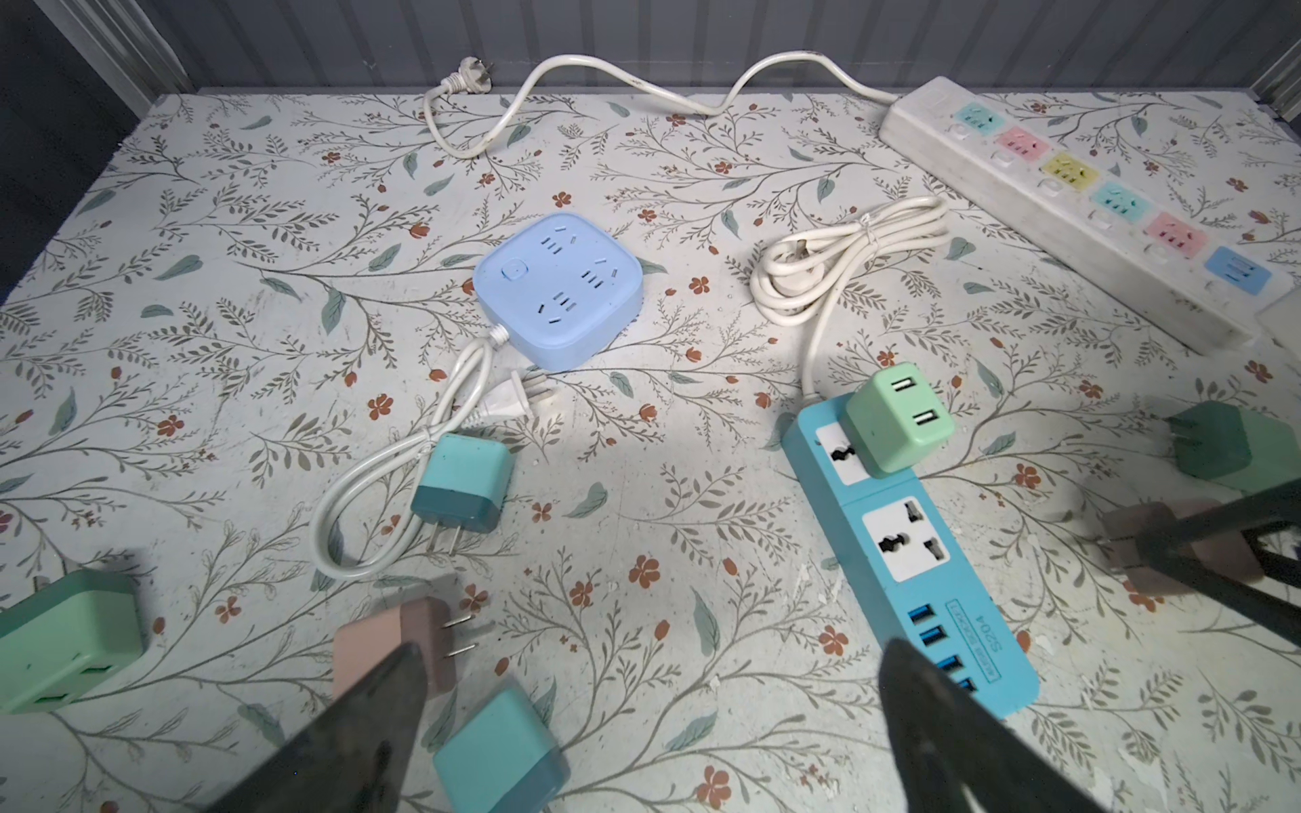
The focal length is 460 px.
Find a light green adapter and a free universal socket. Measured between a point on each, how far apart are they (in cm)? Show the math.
Light green adapter: pixel (898, 419), depth ~ 21.6 cm
Free universal socket: pixel (902, 543), depth ~ 23.7 cm
Offset across the image ~ 6.2 cm
Depth offset = 23.7 - 21.6 = 2.1 cm
Total distance = sqrt(offset across the image**2 + depth offset**2) = sqrt(6.2**2 + 2.1**2) = 6.5 cm
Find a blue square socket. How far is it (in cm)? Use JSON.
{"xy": [556, 295], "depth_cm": 30.3}
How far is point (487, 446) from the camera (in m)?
0.259
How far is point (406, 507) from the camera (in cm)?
26.3
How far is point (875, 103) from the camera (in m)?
0.460
